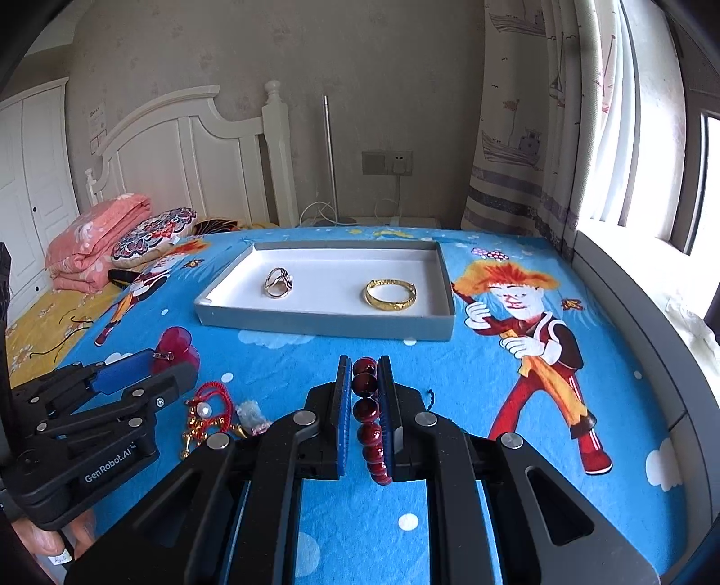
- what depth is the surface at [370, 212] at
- approx. 101cm
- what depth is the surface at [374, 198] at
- approx. 98cm
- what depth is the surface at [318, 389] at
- approx. 10cm
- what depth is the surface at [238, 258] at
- approx. 39cm
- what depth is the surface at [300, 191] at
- approx. 101cm
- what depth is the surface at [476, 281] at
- approx. 35cm
